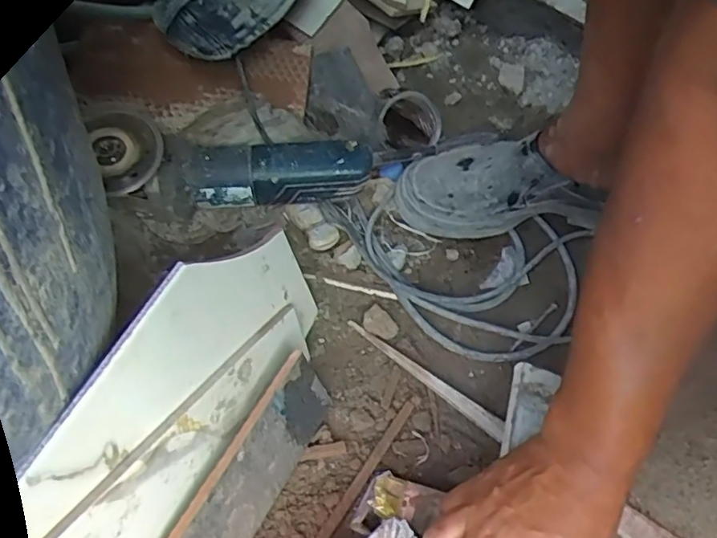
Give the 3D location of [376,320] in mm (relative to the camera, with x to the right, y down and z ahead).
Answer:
(17, 50, 571)

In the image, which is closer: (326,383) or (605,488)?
(605,488)

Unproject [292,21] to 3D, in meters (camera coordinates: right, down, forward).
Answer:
(-0.078, -0.293, 0.692)

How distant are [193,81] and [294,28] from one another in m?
0.137

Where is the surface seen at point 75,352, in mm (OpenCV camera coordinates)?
(-161, 47, 333)

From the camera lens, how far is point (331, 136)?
713mm

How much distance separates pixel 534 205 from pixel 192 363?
14.35 inches

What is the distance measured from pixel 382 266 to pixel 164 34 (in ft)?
1.232

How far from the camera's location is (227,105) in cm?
67.3

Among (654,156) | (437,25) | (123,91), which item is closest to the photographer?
(654,156)

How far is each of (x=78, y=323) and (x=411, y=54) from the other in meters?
0.592

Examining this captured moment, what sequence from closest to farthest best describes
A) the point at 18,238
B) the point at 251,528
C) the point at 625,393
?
the point at 18,238 → the point at 625,393 → the point at 251,528

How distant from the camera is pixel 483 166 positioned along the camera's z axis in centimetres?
61.0

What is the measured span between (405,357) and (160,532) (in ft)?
0.838

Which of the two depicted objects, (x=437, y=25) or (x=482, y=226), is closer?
(x=482, y=226)

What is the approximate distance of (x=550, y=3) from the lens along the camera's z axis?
28.63 inches

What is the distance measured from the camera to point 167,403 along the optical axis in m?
0.407

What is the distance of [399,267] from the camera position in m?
0.608

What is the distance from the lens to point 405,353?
22.28 inches

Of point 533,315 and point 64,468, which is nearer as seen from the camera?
point 64,468

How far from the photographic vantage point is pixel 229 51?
2.134 feet

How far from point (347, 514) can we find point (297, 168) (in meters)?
0.317

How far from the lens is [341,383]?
552 mm
